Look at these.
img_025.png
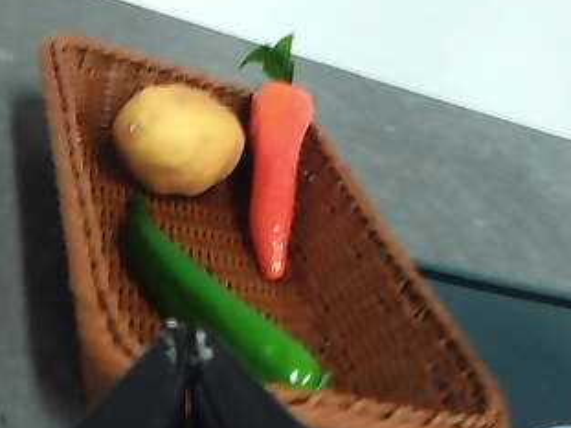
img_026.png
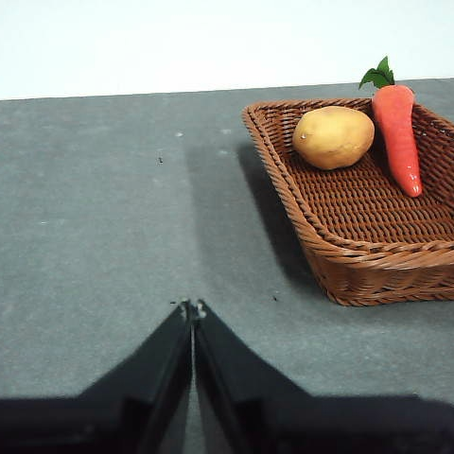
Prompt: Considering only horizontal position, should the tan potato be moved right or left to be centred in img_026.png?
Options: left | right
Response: left

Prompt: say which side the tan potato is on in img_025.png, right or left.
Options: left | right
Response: left

